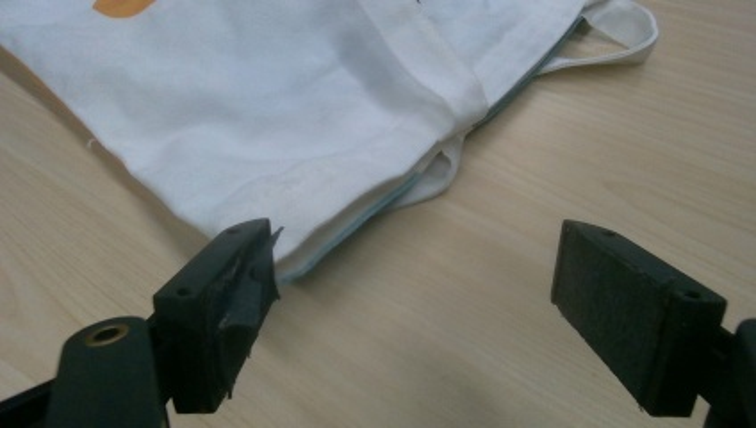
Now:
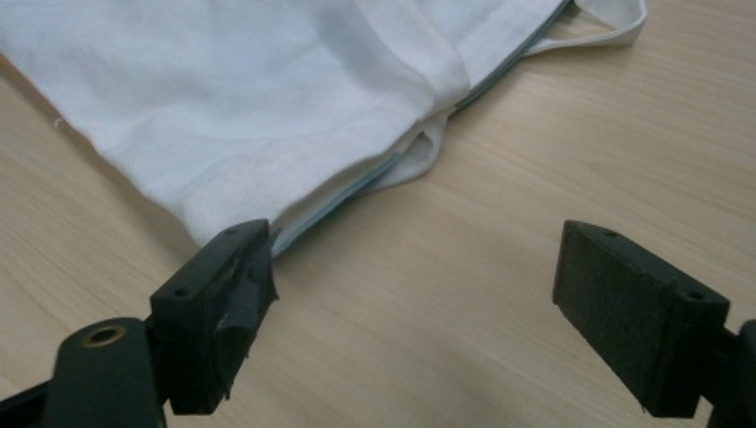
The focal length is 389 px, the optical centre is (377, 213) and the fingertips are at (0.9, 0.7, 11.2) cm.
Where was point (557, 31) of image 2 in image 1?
[569, 49]
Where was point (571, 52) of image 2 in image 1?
[584, 70]
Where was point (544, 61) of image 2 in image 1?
[558, 79]
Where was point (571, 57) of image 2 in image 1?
[584, 76]
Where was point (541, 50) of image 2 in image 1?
[554, 69]
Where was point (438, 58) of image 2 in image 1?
[456, 80]
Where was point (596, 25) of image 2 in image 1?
[608, 44]
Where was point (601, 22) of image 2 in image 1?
[613, 40]
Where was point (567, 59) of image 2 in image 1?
[581, 77]
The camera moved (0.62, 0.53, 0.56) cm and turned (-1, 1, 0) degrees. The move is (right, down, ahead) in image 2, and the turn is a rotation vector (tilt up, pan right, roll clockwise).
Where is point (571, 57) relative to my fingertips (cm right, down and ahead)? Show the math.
Same point in image 1: (584, 76)
Lens distortion: small, but the shift is too small to rely on once the turn is undone
Estimated depth ≈ 24.8 cm
Right of the camera = (x − centre x) × depth ÷ focal length = (571 − 377) × 24.8 ÷ 389 = 12.4 cm
Down from the camera = (y − centre y) × depth ÷ focal length = (57 − 213) × 24.8 ÷ 389 = -9.9 cm
From the fingertips = (right, down, depth) − fingertips = (12.4, -9.9, 24.8) − (0.9, 0.7, 11.2) = (11.5, -10.6, 13.6) cm
If I closed now, would that point be between the fingertips? no
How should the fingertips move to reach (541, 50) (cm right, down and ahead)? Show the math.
Same point in image 1: (554, 69)
Lens distortion: small
Without the rotation = (554, 69) rotated by (1, -1, 0) degrees = (547, 62)
Shift in y = 62 − 50 = 12 px
Pixels from centre = 62 − 213 = -151 px
Depth = (focal length × move down − pixels from centre × move ahead) ÷ shift = (389 × 0.53 − (-151) × 0.56) ÷ 12 = (206.17 − (-84.56)) ÷ 12 = 290.73 ÷ 12 = 24.2 cm
Right of the camera = (x − centre x) × depth ÷ focal length = (541 − 377) × 24.2 ÷ 389 = 10.2 cm
Down from the camera = (y − centre y) × depth ÷ focal length = (50 − 213) × 24.2 ÷ 389 = -10.1 cm
From the fingertips = (right, down, depth) − fingertips = (10.2, -10.1, 24.2) − (0.9, 0.7, 11.2) = (9.3, -10.8, 13.0) cm
If I closed now, would that point be between the fingertips? no
